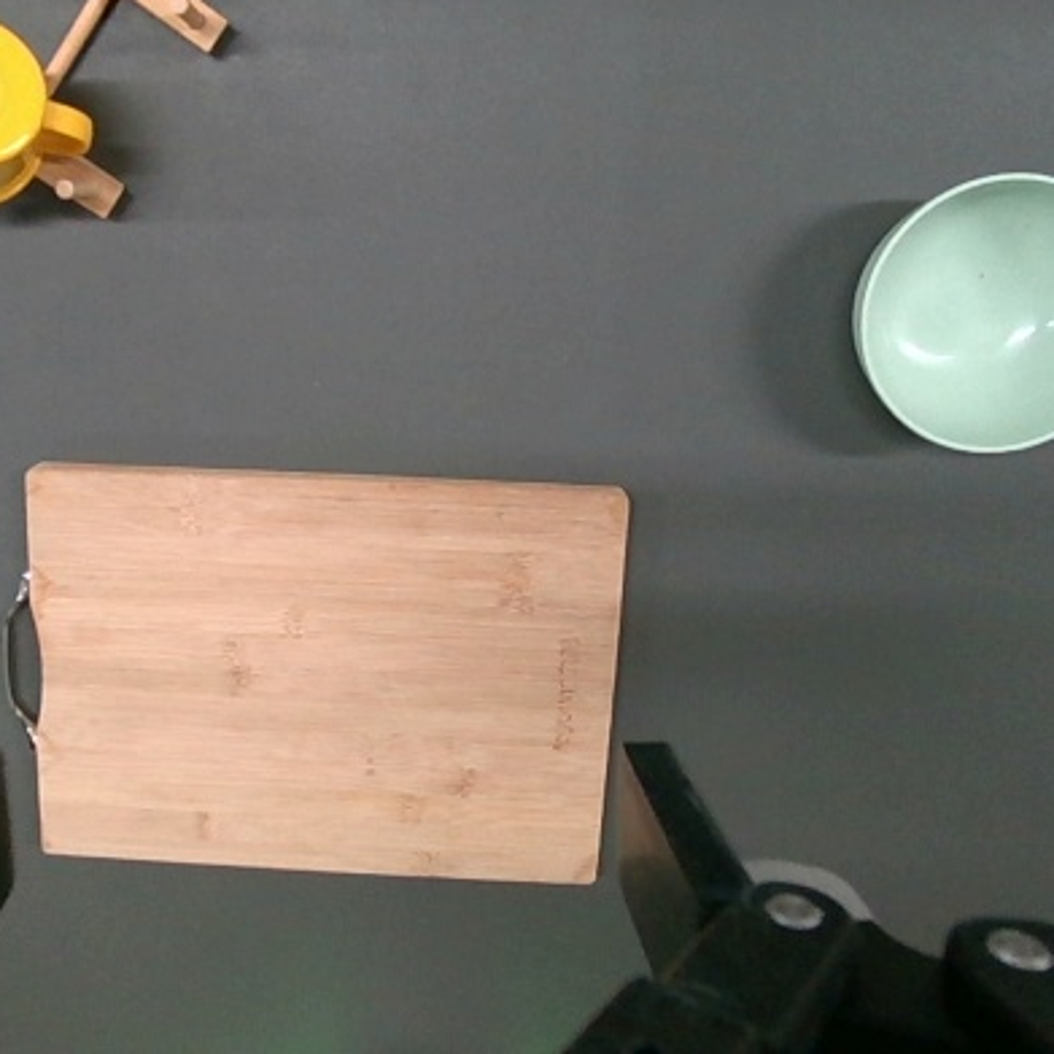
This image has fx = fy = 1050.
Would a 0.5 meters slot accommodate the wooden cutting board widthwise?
Yes.

